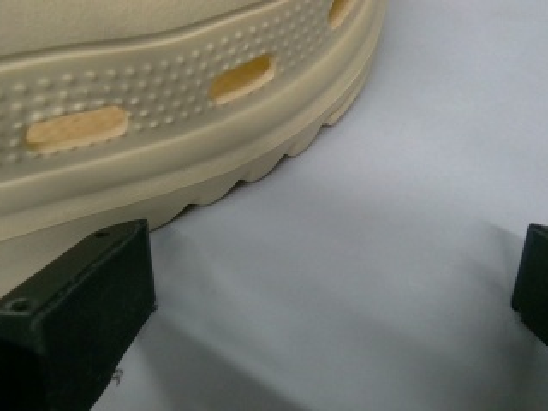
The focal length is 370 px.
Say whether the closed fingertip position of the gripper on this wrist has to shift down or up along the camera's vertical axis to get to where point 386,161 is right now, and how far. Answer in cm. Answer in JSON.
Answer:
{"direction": "up", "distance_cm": 2.1}

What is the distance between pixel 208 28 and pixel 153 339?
0.257 ft

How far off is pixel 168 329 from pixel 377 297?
5.7cm

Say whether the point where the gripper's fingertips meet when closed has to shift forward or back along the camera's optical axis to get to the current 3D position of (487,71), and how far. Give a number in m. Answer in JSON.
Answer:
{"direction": "forward", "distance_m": 0.021}

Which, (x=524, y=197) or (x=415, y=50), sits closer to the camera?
(x=524, y=197)

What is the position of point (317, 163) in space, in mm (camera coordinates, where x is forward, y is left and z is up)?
(120, -14, 14)

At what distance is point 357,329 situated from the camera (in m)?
0.098

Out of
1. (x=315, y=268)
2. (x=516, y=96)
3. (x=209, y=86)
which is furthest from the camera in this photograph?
(x=516, y=96)

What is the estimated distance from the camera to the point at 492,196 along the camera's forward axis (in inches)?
4.37

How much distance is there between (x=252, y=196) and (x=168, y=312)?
0.136ft

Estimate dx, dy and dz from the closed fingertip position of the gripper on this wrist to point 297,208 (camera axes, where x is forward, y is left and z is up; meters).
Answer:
(0.002, 0.008, 0.006)

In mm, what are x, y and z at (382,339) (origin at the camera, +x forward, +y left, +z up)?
(96, -29, -35)

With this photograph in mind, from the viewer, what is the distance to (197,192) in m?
0.108

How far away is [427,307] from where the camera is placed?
0.099 m

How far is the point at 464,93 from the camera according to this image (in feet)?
0.422

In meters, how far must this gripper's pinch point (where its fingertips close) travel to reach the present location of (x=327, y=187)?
0.013

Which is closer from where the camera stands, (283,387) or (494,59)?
(283,387)

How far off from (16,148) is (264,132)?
0.183 feet

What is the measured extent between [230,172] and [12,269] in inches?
2.20

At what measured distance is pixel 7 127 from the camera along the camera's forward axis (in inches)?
2.77

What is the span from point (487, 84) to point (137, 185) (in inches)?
4.83

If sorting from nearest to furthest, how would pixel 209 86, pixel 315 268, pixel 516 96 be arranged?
pixel 209 86 < pixel 315 268 < pixel 516 96

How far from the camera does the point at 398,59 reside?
0.138 metres

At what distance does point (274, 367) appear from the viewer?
0.313 feet

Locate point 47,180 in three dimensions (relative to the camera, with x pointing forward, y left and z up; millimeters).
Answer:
(80, 47, 5)

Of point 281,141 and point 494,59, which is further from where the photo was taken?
point 494,59

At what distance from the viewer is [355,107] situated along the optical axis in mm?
129
